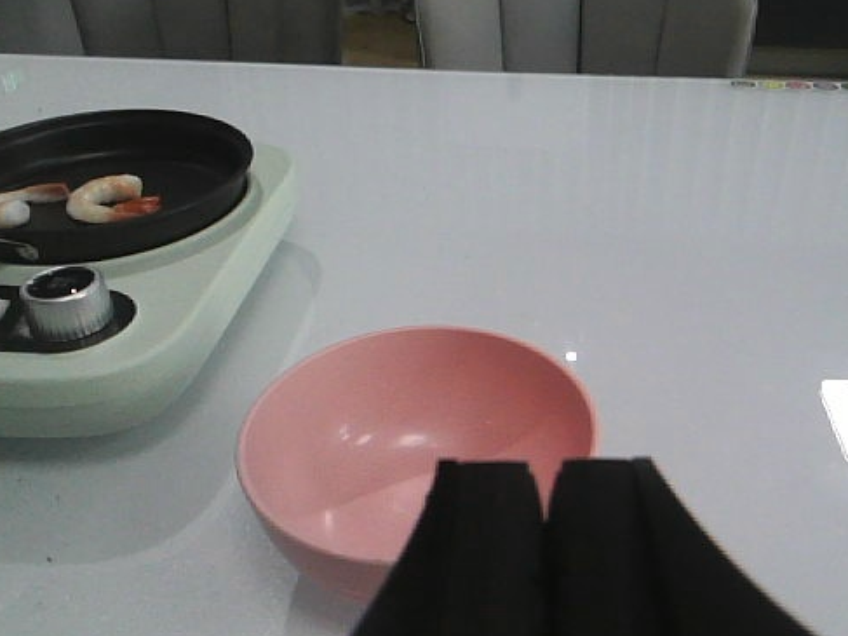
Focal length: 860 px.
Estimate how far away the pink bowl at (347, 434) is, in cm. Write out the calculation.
Physical size: about 13.3 cm
Edges: (261, 518), (556, 362)
Apparent size = sqrt((556 - 261)^2 + (518 - 362)^2) = 334 px
Depth = focal length * physical size / apparent size = 860 * 13.3 / 334 = 34.2 cm
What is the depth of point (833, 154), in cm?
73.7
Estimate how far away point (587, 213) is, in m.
0.62
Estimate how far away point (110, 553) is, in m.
0.35
